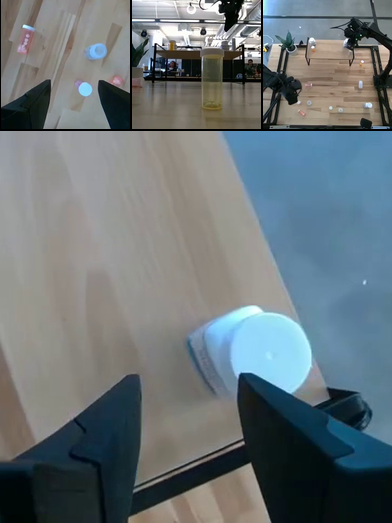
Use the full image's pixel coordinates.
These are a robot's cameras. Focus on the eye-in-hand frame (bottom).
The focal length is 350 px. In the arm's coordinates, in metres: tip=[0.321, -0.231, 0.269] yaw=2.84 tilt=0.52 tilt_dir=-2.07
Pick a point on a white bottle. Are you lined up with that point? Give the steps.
White bottle: at (255, 352)
Spot straight below the gripper: (155, 382)
Gap right in the image ≈ 0.036 m
Gap up in the image ≈ 0.014 m
Image right, in the arm's axes = (cos(yaw), sin(yaw)) = (cos(2.84), sin(2.84)) = (-0.955, 0.297)
Image up, in the arm's axes = (-sin(yaw), cos(yaw)) = (-0.297, -0.955)
Move = gap right × image right + gap up × image up = 0.036 × (-0.955, 0.297) + 0.014 × (-0.297, -0.955) = (-0.039, -0.003) m
Goal = tip + move = (0.321, -0.231) + (-0.039, -0.003) = (0.282, -0.234) m
Length of the move = √((-0.039)² + (-0.003)²) = 0.039 m
Lined up (within 0.02 m)? 0.039 ≥ 0.02, so no
